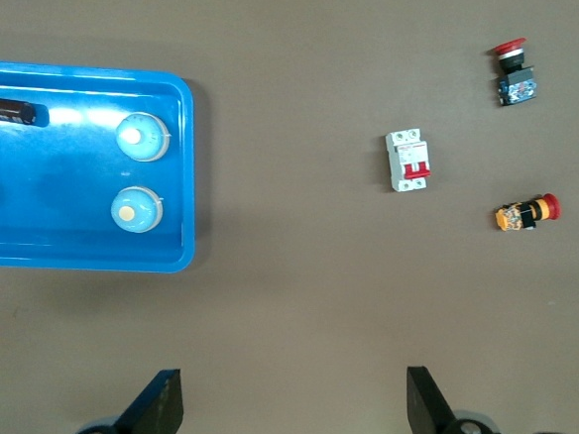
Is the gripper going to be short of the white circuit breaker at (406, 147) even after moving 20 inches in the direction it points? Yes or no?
no

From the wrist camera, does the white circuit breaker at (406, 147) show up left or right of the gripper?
right

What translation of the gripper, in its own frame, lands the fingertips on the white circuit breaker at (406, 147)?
4.8 inches to the right; 5.2 inches up; 12.8 inches forward

